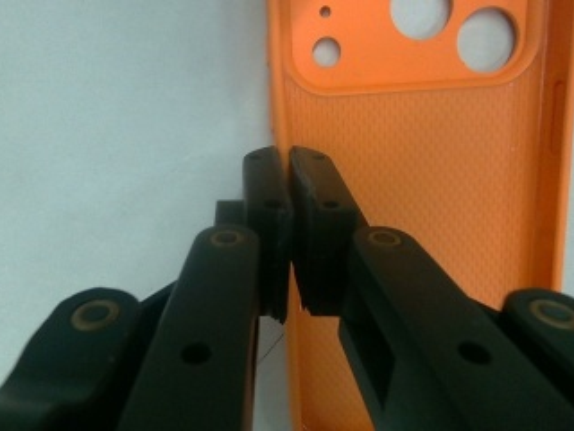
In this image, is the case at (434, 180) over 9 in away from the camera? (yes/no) no
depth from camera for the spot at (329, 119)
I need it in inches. roughly 3.9 in
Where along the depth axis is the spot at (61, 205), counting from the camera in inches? roughly 4.2 in
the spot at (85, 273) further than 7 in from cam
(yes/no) no
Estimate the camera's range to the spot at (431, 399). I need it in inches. roughly 1.9 in
